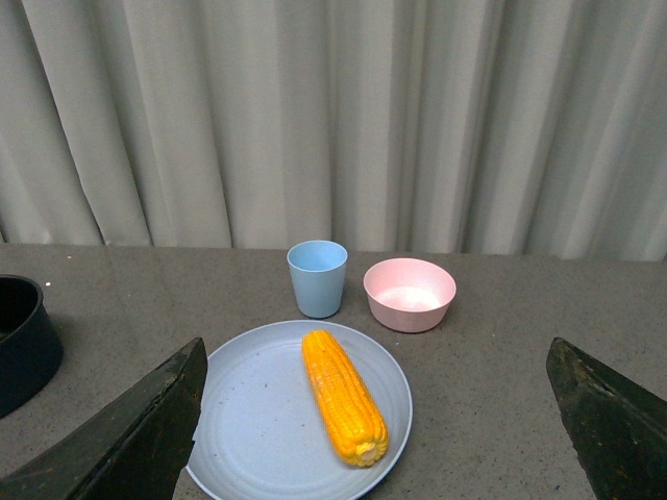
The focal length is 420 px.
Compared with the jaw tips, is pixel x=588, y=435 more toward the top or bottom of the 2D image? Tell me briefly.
Pixel x=588, y=435 is nearer the bottom of the 2D image than the jaw tips.
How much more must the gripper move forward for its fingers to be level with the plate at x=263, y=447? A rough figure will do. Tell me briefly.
Something like 17 cm.
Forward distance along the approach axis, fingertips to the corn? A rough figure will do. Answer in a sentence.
The corn is 16 cm ahead.
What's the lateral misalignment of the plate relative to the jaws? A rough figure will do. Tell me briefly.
Roughly 7 cm left.
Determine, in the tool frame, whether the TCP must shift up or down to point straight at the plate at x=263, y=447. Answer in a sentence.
The gripper should go down.
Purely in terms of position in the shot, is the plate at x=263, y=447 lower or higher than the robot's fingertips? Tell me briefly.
In the shot, the plate at x=263, y=447 appears lower than the robot's fingertips.
